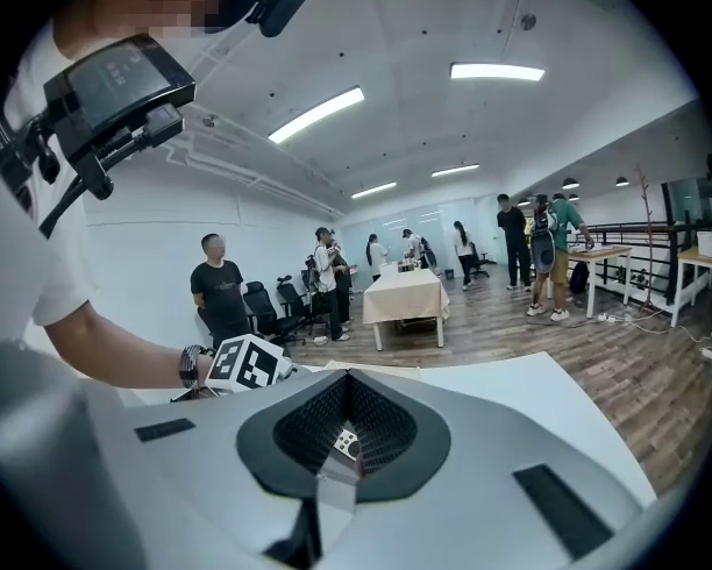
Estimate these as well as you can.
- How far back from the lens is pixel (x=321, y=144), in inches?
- around 123 inches
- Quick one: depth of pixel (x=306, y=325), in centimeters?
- around 353 centimeters
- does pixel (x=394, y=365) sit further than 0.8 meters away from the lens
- yes
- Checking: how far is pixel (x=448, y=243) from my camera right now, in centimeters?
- around 495 centimeters
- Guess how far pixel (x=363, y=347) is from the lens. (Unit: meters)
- around 2.23 meters
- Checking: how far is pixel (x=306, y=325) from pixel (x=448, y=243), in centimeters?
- around 459 centimeters
